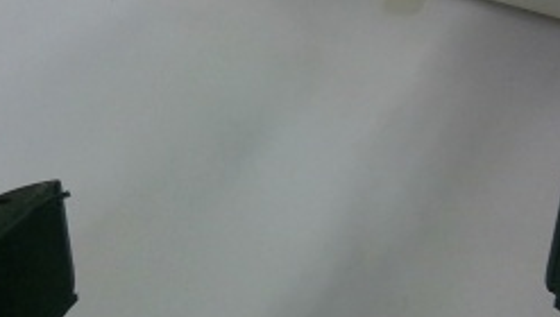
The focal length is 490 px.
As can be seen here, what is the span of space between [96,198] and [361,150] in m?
0.119

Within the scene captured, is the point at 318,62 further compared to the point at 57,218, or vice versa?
the point at 318,62

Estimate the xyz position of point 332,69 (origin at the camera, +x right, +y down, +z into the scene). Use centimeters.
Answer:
(2.7, -4.6, 25.4)

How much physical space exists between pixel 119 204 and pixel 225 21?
0.421 feet

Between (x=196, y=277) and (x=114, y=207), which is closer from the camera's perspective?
(x=196, y=277)

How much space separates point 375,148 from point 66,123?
15.0 cm

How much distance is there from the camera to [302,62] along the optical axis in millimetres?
258

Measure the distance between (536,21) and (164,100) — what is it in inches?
7.88

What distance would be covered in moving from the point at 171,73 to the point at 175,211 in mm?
85

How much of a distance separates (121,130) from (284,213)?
3.64 inches

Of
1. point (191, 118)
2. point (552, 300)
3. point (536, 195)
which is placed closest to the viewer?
point (552, 300)

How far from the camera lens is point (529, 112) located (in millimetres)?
228

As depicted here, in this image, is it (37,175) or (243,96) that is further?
(243,96)

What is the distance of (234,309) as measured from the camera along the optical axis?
0.181m

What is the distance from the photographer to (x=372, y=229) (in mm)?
197

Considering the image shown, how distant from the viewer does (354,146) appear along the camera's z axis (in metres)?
0.223

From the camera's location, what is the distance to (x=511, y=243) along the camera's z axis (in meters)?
0.191

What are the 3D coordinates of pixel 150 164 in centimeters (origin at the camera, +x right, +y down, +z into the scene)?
(-5.9, 0.3, 22.3)

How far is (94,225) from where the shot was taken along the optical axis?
205 millimetres

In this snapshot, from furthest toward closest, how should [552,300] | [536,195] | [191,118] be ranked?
[191,118], [536,195], [552,300]

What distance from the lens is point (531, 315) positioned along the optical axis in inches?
6.82

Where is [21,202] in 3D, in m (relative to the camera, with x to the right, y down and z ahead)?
(-0.042, 0.007, 0.078)

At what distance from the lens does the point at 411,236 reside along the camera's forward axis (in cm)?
19.5
